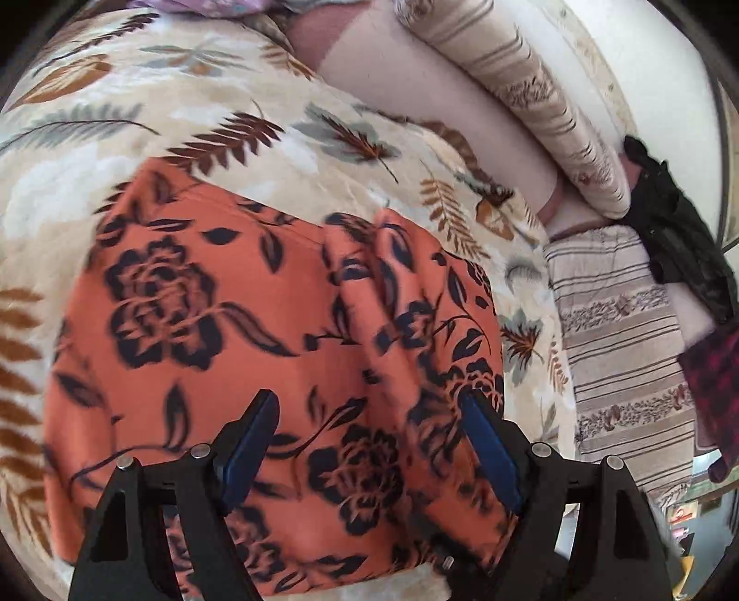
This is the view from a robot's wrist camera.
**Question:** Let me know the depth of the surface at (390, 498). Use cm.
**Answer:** around 15.8 centimetres

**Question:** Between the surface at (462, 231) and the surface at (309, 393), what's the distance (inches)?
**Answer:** around 13.2 inches

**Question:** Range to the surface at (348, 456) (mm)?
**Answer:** around 156 millimetres

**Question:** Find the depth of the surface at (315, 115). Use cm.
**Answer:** around 28.4 centimetres

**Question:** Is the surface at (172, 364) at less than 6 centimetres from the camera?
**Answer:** no

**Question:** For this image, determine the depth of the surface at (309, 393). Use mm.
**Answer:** around 157 millimetres

